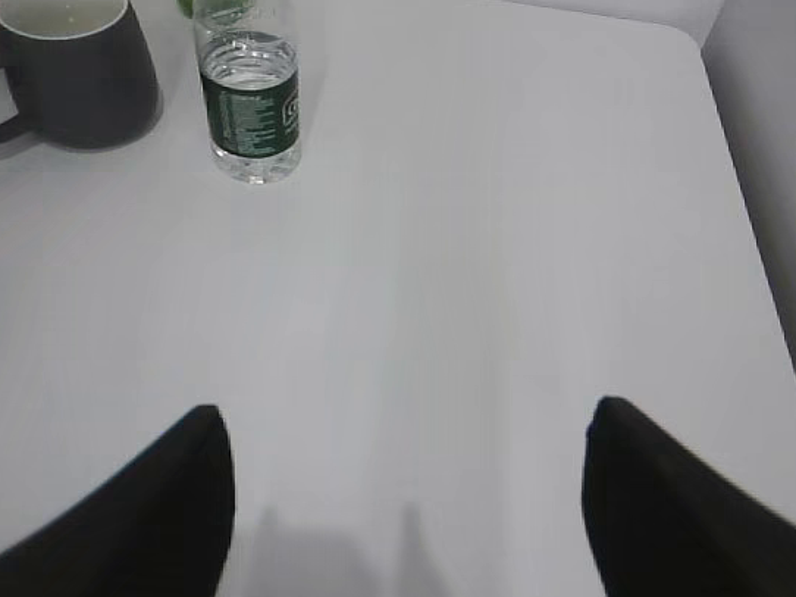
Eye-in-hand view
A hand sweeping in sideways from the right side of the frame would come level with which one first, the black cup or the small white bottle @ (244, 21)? The small white bottle
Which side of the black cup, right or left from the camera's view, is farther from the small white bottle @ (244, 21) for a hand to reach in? Left
